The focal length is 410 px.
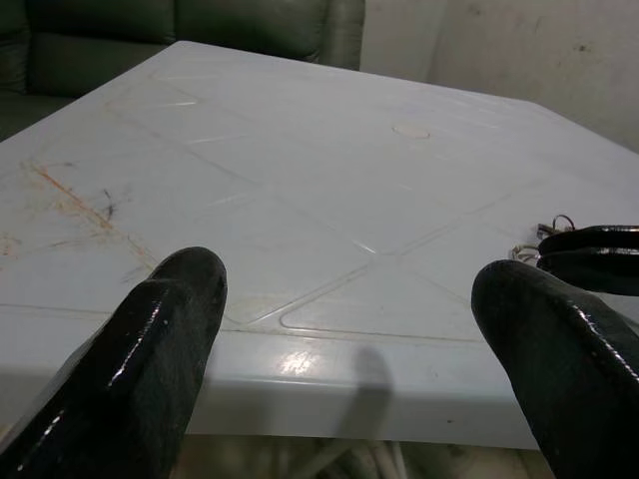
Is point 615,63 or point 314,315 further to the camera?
point 615,63

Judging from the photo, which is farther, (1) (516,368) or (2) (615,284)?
(2) (615,284)

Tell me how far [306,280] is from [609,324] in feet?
0.61

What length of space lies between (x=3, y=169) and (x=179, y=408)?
321mm

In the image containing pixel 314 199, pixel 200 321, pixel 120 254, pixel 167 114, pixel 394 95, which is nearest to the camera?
pixel 200 321

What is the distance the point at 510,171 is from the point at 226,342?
399 mm

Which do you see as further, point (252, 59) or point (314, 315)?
point (252, 59)

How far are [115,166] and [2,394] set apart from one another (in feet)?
0.65

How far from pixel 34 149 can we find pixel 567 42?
3.536 feet

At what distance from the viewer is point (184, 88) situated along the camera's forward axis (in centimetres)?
54.2

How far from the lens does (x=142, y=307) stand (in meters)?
0.07

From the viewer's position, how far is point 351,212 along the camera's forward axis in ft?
1.05

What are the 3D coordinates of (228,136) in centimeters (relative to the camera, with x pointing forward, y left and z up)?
(41.5, 9.7, 10.6)

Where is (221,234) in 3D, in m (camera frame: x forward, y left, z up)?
(0.270, 0.068, 0.003)

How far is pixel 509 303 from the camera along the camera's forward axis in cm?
8.8

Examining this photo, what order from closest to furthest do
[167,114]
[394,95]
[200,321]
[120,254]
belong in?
[200,321], [120,254], [167,114], [394,95]

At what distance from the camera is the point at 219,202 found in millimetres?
304

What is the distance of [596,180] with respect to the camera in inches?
19.34

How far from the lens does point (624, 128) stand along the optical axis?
815 millimetres

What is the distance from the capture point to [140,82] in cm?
53.4

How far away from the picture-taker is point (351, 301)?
9.28 inches

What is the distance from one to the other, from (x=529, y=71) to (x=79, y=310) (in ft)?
3.79

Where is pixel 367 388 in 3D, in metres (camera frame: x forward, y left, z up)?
(0.193, -0.022, -0.072)
